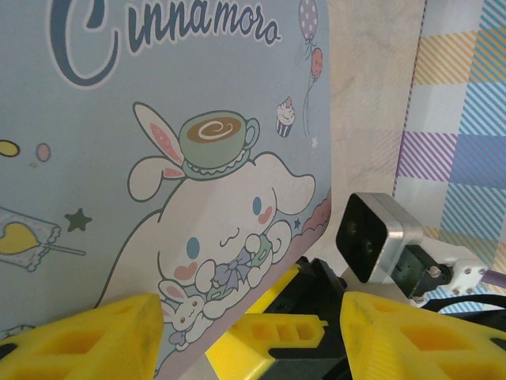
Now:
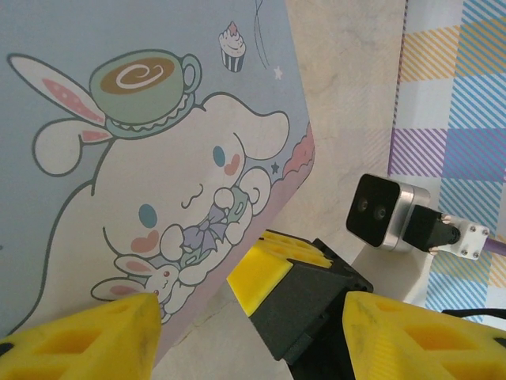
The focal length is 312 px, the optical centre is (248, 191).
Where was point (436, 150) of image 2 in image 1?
[444, 154]
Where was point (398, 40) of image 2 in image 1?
[414, 43]
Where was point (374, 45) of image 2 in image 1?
[391, 48]
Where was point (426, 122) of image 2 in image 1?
[437, 126]
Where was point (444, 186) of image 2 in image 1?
[451, 191]
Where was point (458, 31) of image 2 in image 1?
[475, 36]
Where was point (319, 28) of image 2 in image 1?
[339, 31]
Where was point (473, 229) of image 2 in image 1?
moved
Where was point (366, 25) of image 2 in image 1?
[384, 28]
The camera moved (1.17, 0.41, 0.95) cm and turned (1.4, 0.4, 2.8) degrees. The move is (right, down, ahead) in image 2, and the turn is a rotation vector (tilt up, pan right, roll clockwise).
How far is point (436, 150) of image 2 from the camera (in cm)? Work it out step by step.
Match in image 1: (444, 154)
Lens distortion: small
Without the rotation = (444, 154) rotated by (-1.4, -0.4, -2.8) degrees = (439, 152)
Shift in x = 439 − 436 = 3 px, too small to triangulate
Depth ≈ 56.2 cm
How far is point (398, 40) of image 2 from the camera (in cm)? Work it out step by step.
Match in image 1: (414, 43)
Lens distortion: small
Without the rotation = (414, 43) rotated by (-1.4, -0.4, -2.8) degrees = (402, 45)
Shift in y = 45 − 40 = 5 px, too small to triangulate
Depth ≈ 50.5 cm
